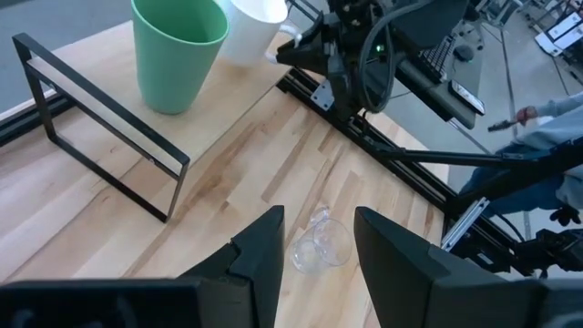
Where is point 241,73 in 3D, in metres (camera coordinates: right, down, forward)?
(-0.079, -0.142, 0.447)

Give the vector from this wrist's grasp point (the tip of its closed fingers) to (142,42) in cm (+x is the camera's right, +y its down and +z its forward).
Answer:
(-14.8, -13.2, 15.6)

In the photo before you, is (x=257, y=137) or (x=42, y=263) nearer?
(x=42, y=263)

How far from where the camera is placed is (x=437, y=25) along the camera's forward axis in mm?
306

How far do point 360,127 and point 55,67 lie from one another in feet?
1.939

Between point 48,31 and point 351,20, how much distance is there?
5.515 ft

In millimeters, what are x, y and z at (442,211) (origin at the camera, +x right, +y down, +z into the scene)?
(377, 113, 746)

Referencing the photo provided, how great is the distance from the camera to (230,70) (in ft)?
1.438

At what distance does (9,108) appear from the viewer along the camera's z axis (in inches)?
16.02

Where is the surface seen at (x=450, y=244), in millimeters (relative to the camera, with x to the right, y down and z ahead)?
(364, 180, 683)

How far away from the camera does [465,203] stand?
71.3cm

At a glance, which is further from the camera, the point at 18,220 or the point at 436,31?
the point at 18,220

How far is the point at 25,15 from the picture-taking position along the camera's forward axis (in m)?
1.375

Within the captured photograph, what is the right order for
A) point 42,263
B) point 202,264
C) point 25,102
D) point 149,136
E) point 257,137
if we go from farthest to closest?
1. point 257,137
2. point 25,102
3. point 42,263
4. point 149,136
5. point 202,264

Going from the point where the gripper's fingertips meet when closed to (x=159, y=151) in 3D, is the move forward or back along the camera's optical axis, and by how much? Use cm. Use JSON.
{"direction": "forward", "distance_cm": 20.7}

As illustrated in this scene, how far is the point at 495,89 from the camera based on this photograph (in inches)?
123.64

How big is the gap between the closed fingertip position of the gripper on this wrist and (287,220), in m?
0.429

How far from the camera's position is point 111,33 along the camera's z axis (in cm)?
37.6

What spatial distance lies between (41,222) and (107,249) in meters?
0.084

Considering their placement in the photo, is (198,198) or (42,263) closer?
(42,263)

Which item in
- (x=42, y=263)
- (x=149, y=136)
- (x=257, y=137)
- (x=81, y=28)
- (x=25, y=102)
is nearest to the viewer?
(x=149, y=136)

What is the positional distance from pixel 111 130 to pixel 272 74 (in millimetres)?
254

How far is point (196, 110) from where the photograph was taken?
1.230ft

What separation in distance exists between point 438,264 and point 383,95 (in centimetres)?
33.1

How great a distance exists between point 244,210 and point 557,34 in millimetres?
5143

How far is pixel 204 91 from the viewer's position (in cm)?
39.7

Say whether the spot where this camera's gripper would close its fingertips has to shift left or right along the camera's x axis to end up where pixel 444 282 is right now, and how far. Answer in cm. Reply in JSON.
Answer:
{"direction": "right", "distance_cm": 1.8}
